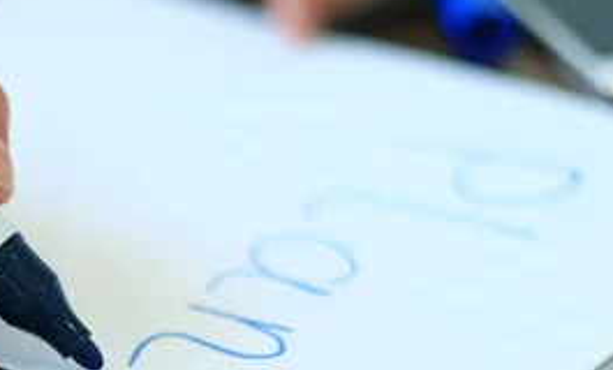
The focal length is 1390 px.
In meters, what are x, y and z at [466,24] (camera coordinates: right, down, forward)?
(0.06, -0.06, 0.55)

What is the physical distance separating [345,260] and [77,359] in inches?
3.5

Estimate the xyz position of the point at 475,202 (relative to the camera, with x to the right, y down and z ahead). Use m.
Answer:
(0.05, 0.01, 0.42)

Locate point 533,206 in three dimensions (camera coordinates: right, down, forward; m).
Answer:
(0.07, 0.01, 0.42)

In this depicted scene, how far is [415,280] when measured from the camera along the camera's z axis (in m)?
0.38

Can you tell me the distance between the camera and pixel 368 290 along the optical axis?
37 centimetres

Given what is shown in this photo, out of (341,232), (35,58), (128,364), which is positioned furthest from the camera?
(35,58)

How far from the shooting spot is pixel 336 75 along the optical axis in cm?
52

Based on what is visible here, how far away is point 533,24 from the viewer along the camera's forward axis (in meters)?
0.55

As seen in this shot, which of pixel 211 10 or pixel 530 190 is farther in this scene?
pixel 211 10

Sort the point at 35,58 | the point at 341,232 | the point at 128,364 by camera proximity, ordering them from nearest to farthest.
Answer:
the point at 128,364 → the point at 341,232 → the point at 35,58

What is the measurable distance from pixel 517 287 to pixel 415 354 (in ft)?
0.15

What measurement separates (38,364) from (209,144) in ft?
0.44

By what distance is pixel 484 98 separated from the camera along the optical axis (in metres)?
0.49

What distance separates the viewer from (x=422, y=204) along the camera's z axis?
420 millimetres

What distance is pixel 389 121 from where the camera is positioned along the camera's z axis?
478 millimetres

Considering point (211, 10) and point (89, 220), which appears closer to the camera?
point (89, 220)

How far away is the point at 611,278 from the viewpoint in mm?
377

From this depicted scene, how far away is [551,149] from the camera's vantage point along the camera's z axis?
456 millimetres

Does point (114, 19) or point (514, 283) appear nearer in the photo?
point (514, 283)

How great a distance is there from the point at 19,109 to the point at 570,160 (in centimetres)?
19

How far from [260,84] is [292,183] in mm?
85

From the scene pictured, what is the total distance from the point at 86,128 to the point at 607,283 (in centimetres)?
19
